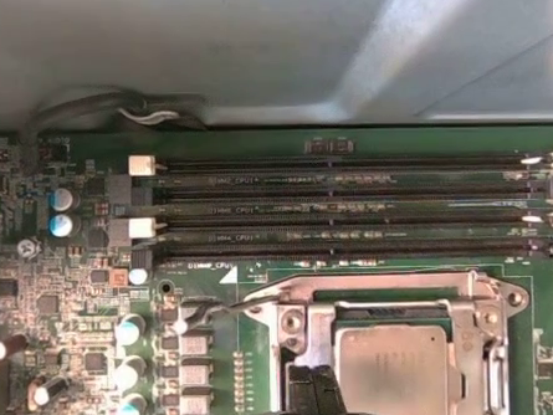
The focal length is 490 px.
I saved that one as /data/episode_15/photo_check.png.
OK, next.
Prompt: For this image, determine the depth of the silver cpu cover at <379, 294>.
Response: I'd estimate 7.0 inches.

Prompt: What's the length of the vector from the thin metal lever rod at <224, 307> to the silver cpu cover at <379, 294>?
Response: It's about 2.2 inches.

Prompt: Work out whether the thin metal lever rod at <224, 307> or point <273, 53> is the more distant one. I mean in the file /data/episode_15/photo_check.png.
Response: The thin metal lever rod at <224, 307> is more distant.

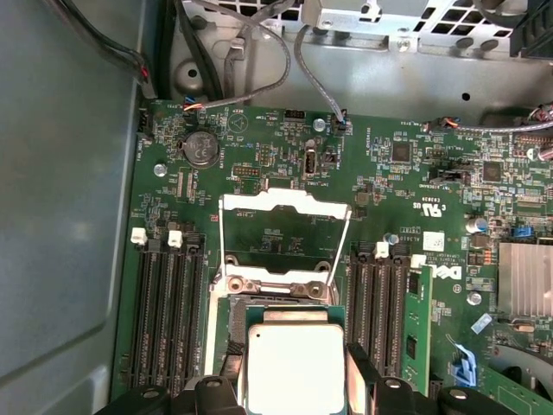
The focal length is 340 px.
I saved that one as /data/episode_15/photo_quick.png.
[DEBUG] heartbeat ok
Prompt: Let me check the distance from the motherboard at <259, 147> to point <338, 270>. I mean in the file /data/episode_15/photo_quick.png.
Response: Approximately 3.5 inches.

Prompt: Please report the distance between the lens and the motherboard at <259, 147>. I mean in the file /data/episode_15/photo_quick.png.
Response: It's roughly 8.3 inches from the lens.

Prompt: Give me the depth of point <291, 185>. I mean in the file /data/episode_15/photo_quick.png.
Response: 8.2 inches.

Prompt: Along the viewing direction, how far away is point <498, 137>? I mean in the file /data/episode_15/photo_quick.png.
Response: 8.5 inches.

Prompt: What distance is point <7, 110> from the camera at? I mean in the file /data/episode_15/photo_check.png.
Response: It's about 5.8 inches away.

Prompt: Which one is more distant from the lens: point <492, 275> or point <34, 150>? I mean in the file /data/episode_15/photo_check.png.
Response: Point <492, 275> is further.

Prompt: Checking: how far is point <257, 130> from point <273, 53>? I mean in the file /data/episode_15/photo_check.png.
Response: Around 2.9 inches.

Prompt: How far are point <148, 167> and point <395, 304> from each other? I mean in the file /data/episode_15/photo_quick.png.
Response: I get 6.7 inches.

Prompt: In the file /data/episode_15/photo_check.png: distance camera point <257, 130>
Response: Roughly 7.0 inches from the viewpoint.

